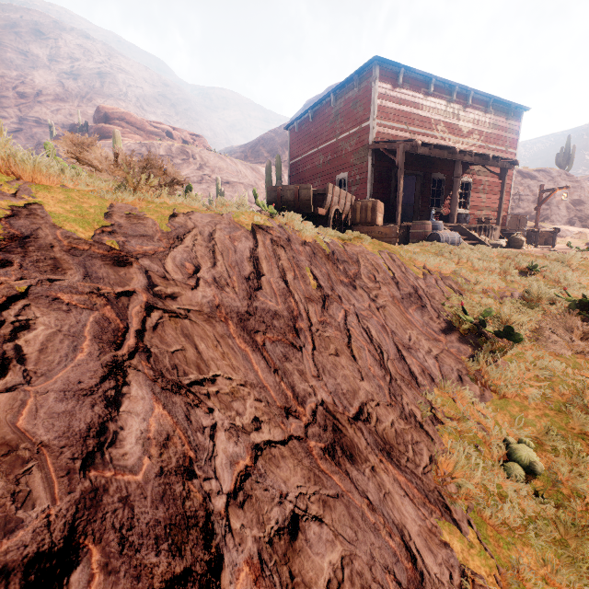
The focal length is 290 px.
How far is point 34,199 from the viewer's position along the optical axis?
224 centimetres

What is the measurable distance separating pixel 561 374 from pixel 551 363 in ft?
0.54

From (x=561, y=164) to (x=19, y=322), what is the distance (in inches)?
1838

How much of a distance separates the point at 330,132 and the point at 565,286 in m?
12.3

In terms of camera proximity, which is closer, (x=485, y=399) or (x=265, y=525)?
(x=265, y=525)

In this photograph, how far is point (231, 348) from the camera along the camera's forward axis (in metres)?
2.12

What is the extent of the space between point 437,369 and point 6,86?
93.5 m

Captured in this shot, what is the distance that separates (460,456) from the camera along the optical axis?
90.4 inches

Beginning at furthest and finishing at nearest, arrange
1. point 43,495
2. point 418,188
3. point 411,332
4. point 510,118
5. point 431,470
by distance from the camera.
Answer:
point 510,118, point 418,188, point 411,332, point 431,470, point 43,495

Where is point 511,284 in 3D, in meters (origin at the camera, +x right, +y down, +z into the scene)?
(4.40, -0.20, 5.97)

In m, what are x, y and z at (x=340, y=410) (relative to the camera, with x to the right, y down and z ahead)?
(0.38, 0.95, 2.41)

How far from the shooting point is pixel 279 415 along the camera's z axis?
2000 millimetres

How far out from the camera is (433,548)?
1.91m

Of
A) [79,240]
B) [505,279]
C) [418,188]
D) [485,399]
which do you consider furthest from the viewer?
[418,188]

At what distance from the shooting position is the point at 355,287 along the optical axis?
4.32m

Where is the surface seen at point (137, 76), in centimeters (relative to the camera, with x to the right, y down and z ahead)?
(-4129, -5728, 7750)

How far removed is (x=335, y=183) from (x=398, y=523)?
14413 mm

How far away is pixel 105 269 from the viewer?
6.34 ft

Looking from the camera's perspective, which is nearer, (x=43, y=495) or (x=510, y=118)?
(x=43, y=495)

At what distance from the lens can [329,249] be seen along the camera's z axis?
4430 mm

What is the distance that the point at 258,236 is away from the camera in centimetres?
339

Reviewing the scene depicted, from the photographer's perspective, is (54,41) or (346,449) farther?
(54,41)

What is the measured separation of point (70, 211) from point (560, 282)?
844cm
